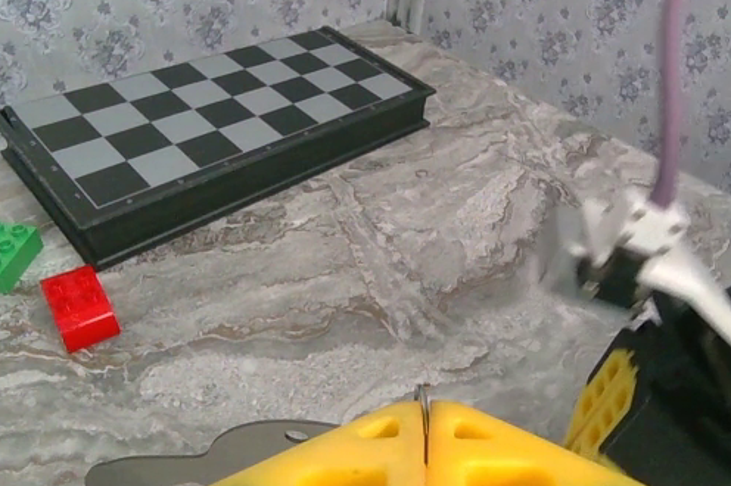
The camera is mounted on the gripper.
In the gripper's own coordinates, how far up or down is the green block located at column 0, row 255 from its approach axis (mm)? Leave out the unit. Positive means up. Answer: -117
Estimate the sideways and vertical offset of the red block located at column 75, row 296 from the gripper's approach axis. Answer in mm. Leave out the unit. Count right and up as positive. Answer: -223, -132
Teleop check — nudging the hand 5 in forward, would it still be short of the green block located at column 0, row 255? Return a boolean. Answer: True
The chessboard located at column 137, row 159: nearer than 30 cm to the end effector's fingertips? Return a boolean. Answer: False
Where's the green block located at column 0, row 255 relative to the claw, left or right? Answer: left
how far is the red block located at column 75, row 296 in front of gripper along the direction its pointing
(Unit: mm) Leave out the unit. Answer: 242
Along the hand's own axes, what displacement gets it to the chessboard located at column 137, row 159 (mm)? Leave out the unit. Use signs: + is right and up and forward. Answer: -223, -79, 355
